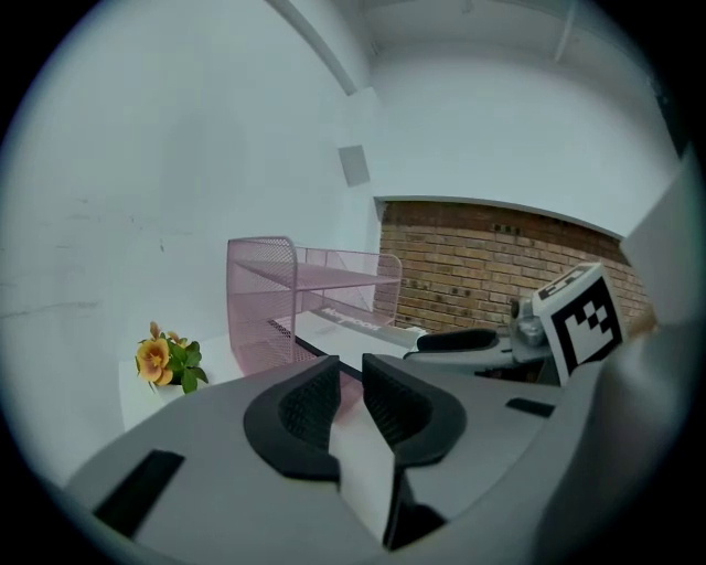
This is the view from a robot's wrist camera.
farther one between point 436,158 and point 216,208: Point 436,158
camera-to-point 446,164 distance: 70 cm
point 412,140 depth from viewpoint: 75 cm
